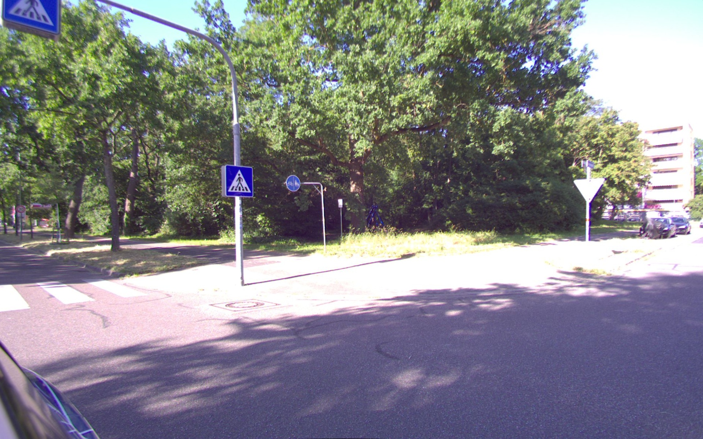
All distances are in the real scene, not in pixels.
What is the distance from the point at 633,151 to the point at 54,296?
4770cm

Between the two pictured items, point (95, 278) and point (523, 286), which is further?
point (95, 278)

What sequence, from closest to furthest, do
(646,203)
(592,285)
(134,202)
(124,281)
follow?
1. (592,285)
2. (124,281)
3. (134,202)
4. (646,203)

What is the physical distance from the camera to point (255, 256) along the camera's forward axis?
15.3 m

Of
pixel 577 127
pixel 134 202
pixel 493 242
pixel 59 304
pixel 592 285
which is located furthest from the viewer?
pixel 134 202

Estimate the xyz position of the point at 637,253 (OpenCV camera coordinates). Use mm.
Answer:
(11365, 1343, 14237)

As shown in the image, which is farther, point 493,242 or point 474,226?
point 474,226

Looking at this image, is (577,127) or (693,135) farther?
(693,135)

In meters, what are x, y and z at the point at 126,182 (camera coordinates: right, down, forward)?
(-22.31, -3.52, 37.02)

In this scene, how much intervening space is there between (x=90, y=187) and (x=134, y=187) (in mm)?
12041

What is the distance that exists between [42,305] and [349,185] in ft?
63.2

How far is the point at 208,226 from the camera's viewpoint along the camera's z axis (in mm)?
30233

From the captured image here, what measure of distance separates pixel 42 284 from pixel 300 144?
16.2 meters

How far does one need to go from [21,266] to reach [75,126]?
6.37 m

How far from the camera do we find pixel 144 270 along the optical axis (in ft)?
39.0

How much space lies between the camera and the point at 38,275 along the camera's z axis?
461 inches

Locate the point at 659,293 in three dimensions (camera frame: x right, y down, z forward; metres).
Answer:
(6.37, 1.48, 7.42)

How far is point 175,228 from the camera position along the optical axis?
2786 centimetres

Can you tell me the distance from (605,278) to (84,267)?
56.8 feet

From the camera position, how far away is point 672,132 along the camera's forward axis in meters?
77.2

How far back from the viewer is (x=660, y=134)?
7418cm

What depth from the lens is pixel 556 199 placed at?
26.4 m

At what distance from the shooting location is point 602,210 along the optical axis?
131 feet
